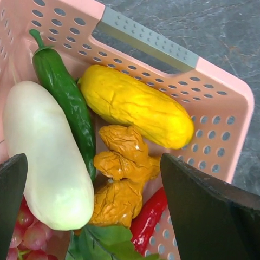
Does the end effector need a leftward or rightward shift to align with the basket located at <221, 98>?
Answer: Right, as far as I can tell.
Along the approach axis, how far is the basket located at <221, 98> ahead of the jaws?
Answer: I'd say 7.1 centimeters.
